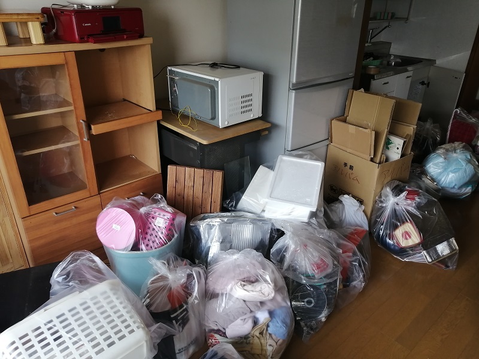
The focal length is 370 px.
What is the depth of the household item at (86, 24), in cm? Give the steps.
Opposite edges: (46, 23), (143, 23)
Actual size ≈ 51.8 cm
Size in the image = 143 - 46 = 97 px
Depth = focal length · actual size / size in the image = 370 · 51.8 / 97 = 197.6 cm
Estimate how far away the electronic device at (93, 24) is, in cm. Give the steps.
Opposite edges: (46, 23), (143, 23)
Actual size ≈ 51.8 cm
Size in the image = 143 - 46 = 97 px
Depth = focal length · actual size / size in the image = 370 · 51.8 / 97 = 197.6 cm
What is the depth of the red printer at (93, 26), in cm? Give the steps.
Opposite edges: (46, 23), (143, 23)
Actual size ≈ 51.8 cm
Size in the image = 143 - 46 = 97 px
Depth = focal length · actual size / size in the image = 370 · 51.8 / 97 = 197.6 cm
